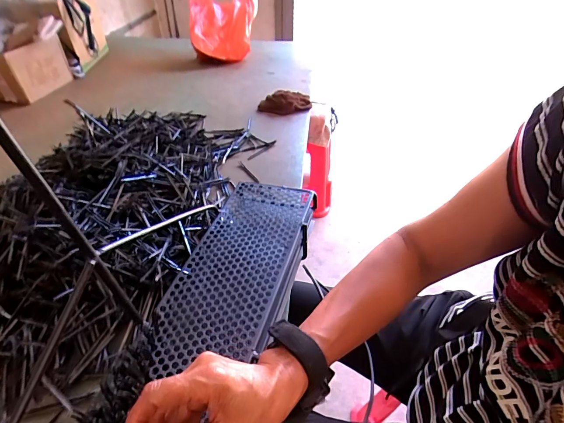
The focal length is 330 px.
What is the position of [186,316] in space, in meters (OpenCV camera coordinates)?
(-0.120, 0.132, 0.416)

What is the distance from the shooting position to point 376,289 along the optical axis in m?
0.336

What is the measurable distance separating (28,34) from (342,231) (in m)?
1.225

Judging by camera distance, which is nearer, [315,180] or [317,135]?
[317,135]

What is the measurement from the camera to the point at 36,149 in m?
0.810

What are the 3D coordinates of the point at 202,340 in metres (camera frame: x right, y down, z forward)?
(-0.094, 0.152, 0.390)

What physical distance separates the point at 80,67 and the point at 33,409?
1.064 metres

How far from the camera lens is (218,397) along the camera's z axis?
0.231 meters

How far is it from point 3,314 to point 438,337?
601 millimetres

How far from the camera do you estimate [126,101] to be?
39.93 inches

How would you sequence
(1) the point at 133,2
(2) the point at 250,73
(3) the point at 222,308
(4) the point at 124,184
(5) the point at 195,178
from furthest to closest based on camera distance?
(1) the point at 133,2 > (2) the point at 250,73 > (5) the point at 195,178 > (4) the point at 124,184 > (3) the point at 222,308

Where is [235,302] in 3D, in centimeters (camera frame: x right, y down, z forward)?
(-6.0, 11.7, 42.7)

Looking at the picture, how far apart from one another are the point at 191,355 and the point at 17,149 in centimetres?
26.5

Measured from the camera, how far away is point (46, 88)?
1015 mm

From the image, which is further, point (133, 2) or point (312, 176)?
point (133, 2)

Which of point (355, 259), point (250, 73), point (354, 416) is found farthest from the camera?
point (355, 259)

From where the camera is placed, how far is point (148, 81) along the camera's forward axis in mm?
1043

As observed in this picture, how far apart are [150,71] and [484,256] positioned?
45.29 inches

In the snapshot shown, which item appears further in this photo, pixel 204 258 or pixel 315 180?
pixel 315 180

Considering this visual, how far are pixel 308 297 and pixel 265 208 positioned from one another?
203 mm

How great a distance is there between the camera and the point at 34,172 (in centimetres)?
25.6

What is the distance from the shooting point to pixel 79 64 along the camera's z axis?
3.598ft

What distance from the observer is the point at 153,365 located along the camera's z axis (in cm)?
36.7
